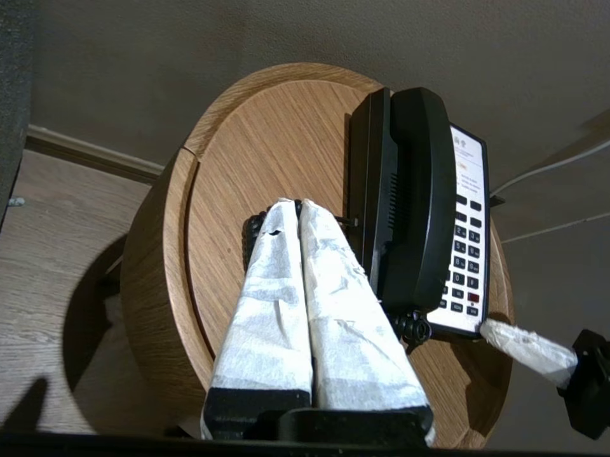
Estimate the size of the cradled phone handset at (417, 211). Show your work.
True size ≈ 22.3 cm
Edges: (417, 88), (417, 344)
Size in the image = 344 − 88 = 256 px
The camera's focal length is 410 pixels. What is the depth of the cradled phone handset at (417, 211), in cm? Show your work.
Depth = focal length × true size / size in the image = 410 × 22.3 / 256 = 35.7 cm
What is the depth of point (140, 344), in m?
0.36
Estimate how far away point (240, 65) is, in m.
0.59
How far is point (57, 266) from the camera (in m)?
0.82
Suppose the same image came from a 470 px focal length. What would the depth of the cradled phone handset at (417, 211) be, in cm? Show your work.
Depth = focal length × true size / size in the image = 470 × 22.3 / 256 = 40.9 cm
